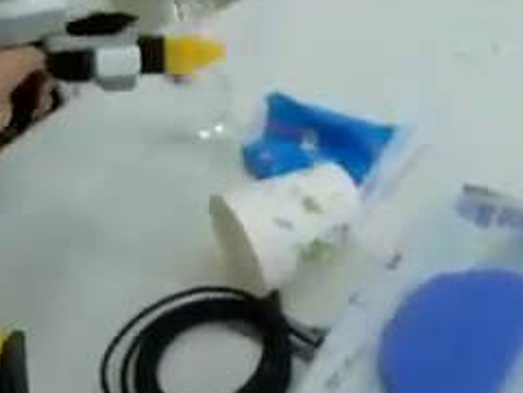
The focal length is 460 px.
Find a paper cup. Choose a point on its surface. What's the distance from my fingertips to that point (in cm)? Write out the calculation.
Where the fingertips would meet: at (326, 324), depth ~ 12.8 cm
Paper cup: at (271, 221), depth ~ 26.0 cm
Forward = object depth - fingertip depth = 26.0 - 12.8 = 13.2 cm
Right of the fingertips ~ -2.1 cm
Down from the fingertips ~ -0.6 cm
Straight-line distance = sqrt(forward**2 + right**2 + down**2) = sqrt(13.2**2 + (-2.1)**2 + (-0.6)**2) = 13.4 cm
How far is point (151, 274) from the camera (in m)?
0.321
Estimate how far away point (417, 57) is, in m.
0.516
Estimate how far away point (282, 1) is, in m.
0.805
